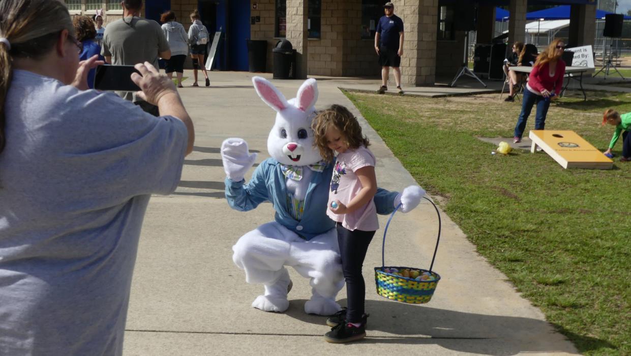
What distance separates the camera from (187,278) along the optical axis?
4.53m

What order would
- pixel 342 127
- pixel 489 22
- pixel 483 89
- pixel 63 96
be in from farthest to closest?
pixel 489 22 → pixel 483 89 → pixel 342 127 → pixel 63 96

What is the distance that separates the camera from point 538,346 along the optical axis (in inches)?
145

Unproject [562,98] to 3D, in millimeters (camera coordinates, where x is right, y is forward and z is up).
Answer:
(6028, 16828, 1935)

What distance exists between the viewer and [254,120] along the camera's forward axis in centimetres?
1133

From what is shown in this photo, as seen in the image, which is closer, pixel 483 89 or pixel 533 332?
pixel 533 332

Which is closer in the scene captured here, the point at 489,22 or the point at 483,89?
the point at 483,89

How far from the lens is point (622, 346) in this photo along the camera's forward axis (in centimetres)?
364

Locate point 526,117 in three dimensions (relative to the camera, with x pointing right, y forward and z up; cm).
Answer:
(310, 1013, 89)

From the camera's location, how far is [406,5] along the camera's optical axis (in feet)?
60.0

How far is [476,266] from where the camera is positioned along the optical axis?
4926 mm

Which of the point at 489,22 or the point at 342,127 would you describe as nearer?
the point at 342,127

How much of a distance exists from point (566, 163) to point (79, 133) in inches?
308

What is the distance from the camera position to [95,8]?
25906 mm

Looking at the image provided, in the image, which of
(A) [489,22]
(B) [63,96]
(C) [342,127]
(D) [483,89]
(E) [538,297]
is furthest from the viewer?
(A) [489,22]

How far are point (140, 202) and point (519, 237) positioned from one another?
4.26 m

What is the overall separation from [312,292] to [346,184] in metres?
0.88

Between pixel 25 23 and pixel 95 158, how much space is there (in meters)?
0.39

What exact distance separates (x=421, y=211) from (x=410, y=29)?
502 inches

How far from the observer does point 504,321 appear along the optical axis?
4.01 m

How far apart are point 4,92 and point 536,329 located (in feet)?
10.3

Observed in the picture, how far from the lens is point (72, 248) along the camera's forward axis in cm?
181

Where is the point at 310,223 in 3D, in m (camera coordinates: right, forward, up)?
(-0.03, 4.03, -0.26)
